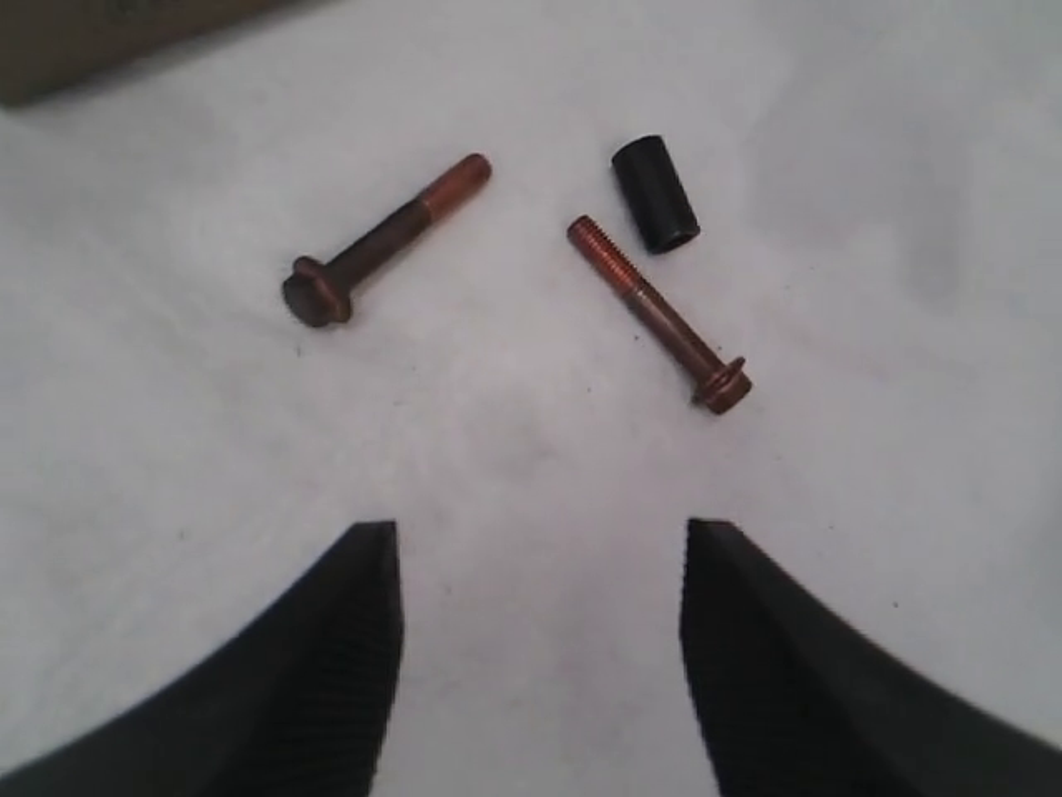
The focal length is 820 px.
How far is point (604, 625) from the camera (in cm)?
22.5
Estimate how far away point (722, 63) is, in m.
0.289
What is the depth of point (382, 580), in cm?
10.5
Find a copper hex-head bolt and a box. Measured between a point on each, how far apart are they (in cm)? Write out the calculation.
Copper hex-head bolt: at (720, 382), depth ≈ 24.0 cm
Box: at (57, 42), depth ≈ 20.1 cm
Offset across the image ≈ 19.0 cm
Depth offset = 24.0 - 20.1 = 3.9 cm
Distance = √(offset across the image² + depth offset²) = √(19.0² + 3.9²) = 19.4 cm
